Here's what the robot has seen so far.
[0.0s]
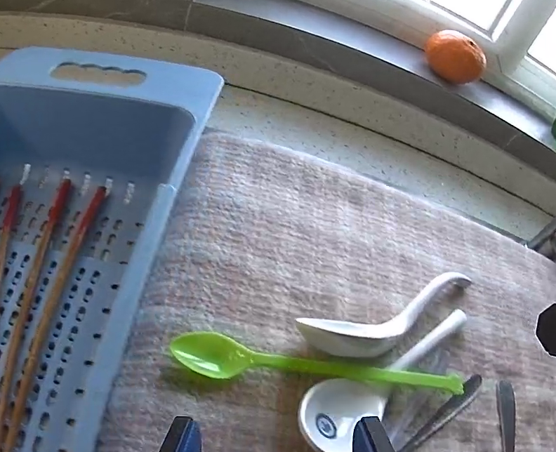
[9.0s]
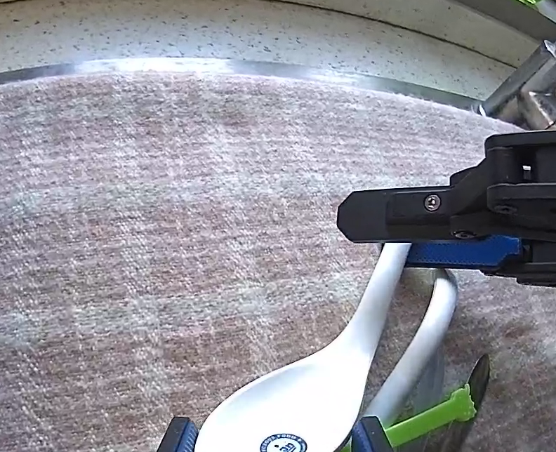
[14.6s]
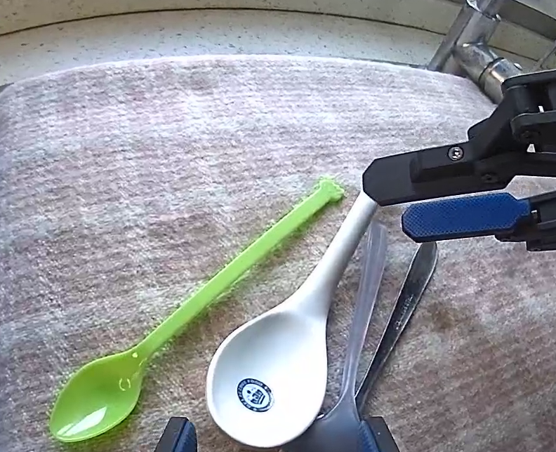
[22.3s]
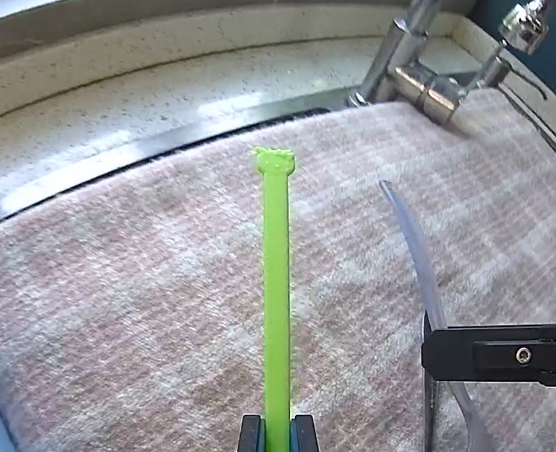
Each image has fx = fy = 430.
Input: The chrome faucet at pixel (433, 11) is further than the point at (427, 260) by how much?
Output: ~0.056 meters.
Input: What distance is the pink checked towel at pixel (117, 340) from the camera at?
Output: ~0.179 meters.
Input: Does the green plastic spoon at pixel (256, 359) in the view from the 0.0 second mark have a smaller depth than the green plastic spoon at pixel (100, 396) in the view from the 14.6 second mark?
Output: No.
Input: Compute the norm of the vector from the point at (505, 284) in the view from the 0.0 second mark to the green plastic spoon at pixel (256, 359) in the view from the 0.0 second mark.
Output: ~0.235 meters.
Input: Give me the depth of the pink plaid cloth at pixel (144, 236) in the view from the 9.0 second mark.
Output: ~0.154 meters.
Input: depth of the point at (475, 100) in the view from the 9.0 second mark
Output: ~0.362 meters.
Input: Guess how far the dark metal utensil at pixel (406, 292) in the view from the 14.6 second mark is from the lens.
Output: ~0.198 meters.
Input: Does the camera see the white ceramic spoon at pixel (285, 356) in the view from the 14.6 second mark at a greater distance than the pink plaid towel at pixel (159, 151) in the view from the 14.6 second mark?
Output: No.
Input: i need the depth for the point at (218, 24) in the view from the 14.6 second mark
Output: ~0.380 meters.
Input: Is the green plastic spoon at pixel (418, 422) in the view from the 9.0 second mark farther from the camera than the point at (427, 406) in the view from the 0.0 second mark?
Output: No.
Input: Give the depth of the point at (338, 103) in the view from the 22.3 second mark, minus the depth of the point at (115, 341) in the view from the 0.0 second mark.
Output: 0.247 meters.
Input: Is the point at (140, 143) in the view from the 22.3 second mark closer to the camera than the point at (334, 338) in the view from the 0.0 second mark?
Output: No.
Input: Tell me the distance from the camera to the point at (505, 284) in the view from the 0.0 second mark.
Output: ~0.327 meters.
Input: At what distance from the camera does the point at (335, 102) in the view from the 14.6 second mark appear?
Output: ~0.270 meters.
